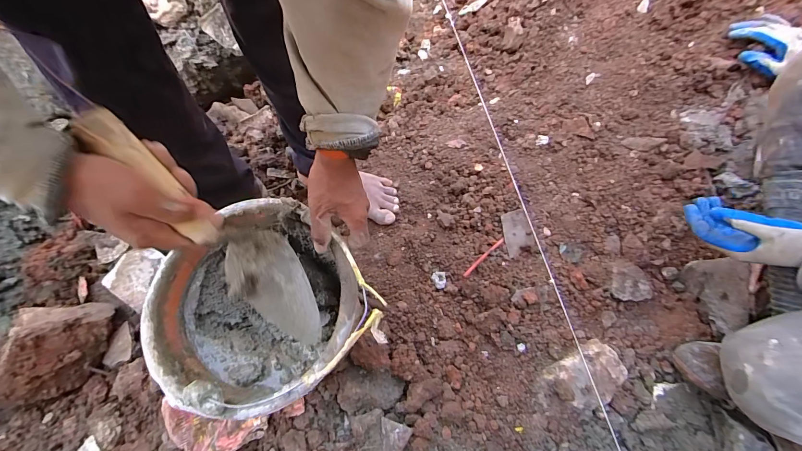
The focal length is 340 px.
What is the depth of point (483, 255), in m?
0.66
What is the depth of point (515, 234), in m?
0.67
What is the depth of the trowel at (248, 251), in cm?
35.9
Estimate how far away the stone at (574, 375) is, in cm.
54.4
